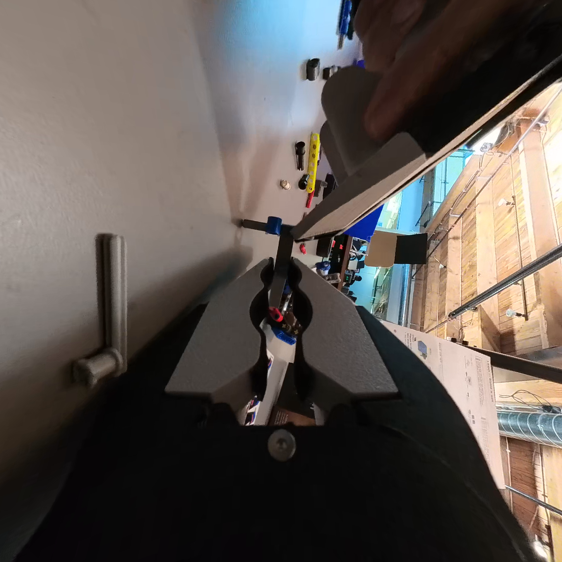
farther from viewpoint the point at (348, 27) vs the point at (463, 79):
The point at (348, 27)
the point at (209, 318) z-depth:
8.8 cm
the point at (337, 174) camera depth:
13.7 cm
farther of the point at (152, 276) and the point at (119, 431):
The point at (152, 276)
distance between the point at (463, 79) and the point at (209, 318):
12.4 cm
